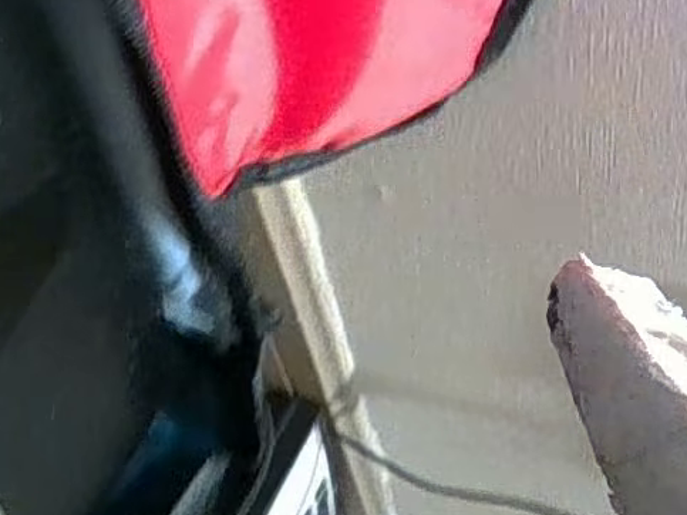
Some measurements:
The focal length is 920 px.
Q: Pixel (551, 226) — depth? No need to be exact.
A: Around 38cm
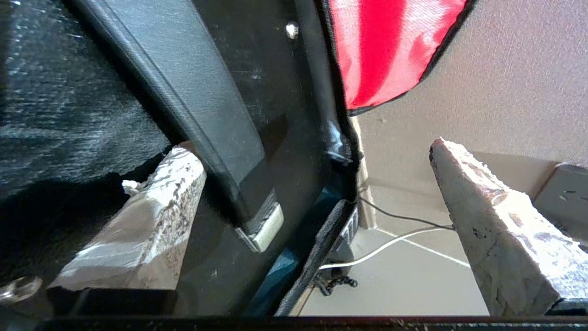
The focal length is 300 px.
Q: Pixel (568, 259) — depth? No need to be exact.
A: Around 7cm
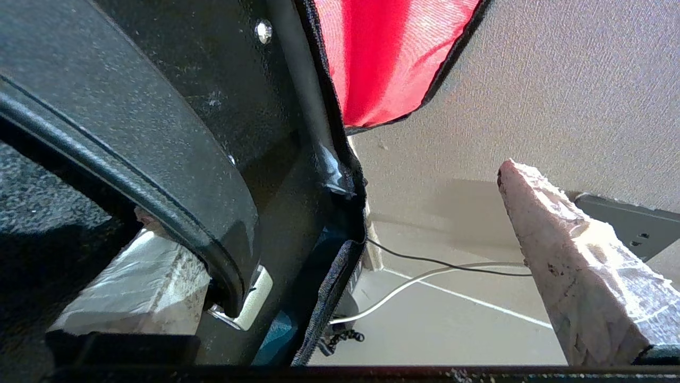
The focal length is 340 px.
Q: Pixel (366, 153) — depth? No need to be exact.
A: Around 42cm
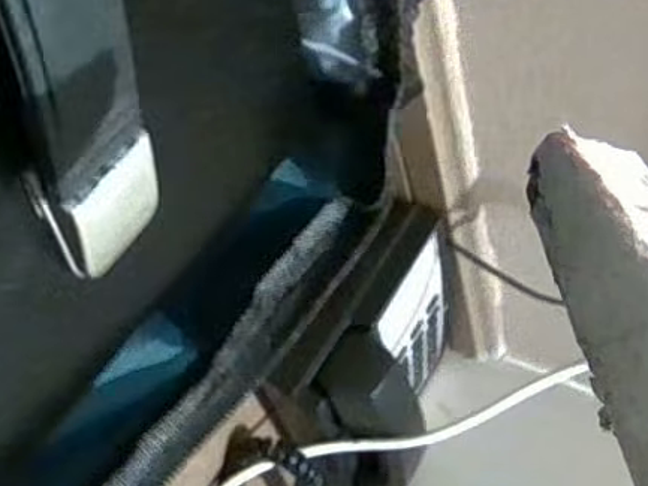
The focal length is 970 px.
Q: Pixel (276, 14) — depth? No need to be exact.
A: Around 25cm
